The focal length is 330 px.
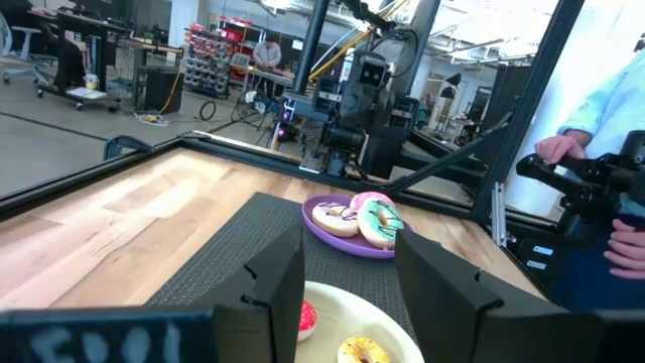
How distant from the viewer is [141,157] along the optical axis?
0.624 m

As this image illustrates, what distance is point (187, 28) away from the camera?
4.184 metres

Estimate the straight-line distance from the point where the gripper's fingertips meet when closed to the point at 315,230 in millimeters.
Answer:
374

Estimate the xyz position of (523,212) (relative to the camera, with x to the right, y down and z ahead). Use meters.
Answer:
(0.531, 0.072, 0.867)

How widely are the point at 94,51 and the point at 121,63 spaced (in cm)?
36.8

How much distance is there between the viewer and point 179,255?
0.367 m

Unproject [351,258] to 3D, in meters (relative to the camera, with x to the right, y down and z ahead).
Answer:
(0.036, 0.101, 0.450)

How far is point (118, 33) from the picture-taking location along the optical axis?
346.8 centimetres

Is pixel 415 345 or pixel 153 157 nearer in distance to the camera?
pixel 415 345

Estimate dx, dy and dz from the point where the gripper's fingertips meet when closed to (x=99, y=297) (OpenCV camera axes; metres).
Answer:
(-0.207, 0.079, 0.172)

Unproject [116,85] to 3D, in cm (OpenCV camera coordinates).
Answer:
(-235.4, -112.9, 364.3)

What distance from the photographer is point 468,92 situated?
3.656 meters

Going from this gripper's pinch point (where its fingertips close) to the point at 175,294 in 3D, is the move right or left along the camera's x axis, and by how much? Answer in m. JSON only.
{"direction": "left", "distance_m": 0.151}

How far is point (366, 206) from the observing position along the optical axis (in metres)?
0.519

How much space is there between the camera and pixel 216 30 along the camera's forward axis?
417.8 cm

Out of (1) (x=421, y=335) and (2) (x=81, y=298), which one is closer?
(1) (x=421, y=335)

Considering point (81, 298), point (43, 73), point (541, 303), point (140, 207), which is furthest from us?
point (43, 73)

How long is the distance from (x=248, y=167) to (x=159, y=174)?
0.193 metres

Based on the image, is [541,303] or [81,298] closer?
[541,303]

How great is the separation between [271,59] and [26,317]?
436.4 cm

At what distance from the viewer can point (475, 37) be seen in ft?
11.826

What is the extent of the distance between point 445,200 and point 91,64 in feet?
13.463

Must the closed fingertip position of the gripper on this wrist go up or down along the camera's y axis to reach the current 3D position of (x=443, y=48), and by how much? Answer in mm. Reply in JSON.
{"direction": "up", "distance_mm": 1593}

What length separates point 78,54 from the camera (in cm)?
343.8

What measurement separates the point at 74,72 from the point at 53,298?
13.864 feet

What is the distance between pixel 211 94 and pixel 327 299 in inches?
179.10

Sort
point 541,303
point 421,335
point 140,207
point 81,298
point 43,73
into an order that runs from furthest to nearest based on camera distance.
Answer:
point 43,73
point 140,207
point 81,298
point 421,335
point 541,303
